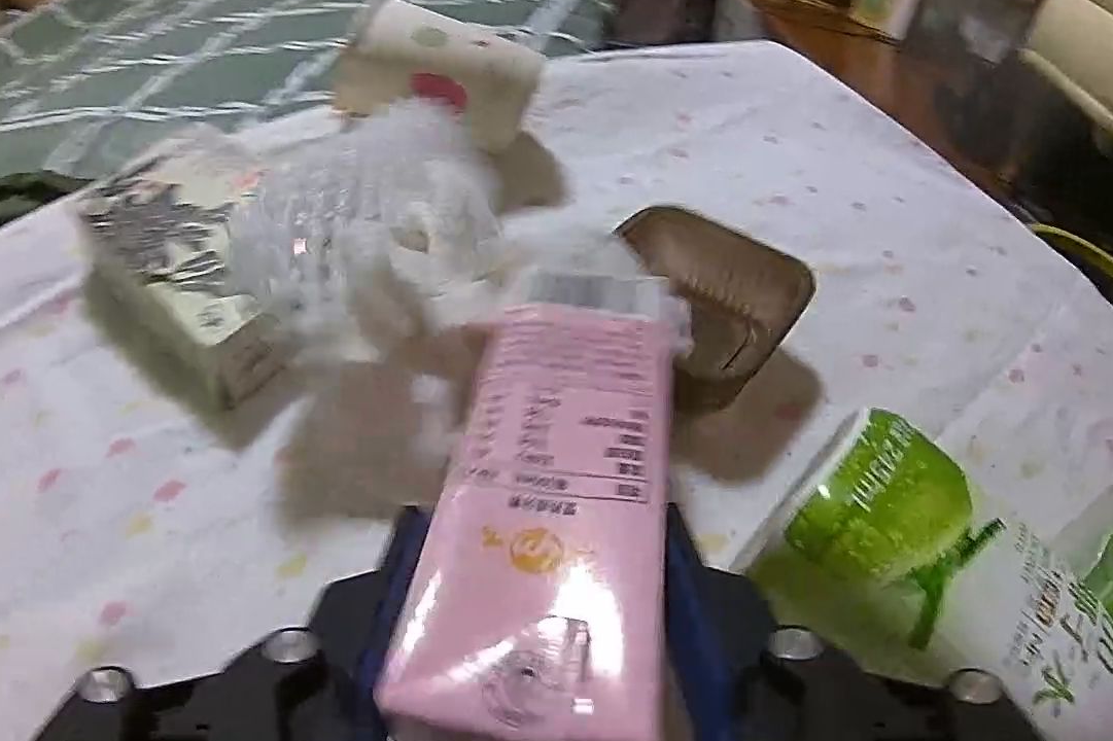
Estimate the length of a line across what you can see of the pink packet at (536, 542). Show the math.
Physical size ≈ 3.7 cm
Opposite edges: (426, 539), (663, 547)
Size in the image = √((663 - 426)² + (547 - 539)²) = 237 px
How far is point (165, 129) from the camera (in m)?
0.759
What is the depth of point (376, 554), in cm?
15.7
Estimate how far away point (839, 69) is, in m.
1.061
